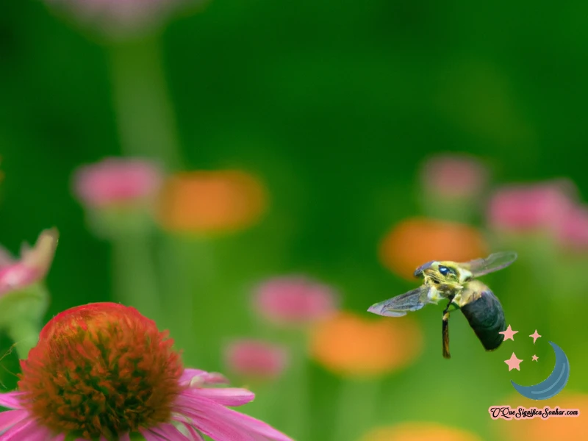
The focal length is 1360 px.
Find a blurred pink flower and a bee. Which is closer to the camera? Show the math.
Blurred pink flower: pixel (117, 182), depth: about 48.6 cm
Bee: pixel (457, 297), depth: about 24.2 cm
Depths: 24.2 < 48.6
Closer: bee
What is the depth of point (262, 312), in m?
0.453
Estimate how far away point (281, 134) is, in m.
0.715
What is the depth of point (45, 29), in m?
0.701
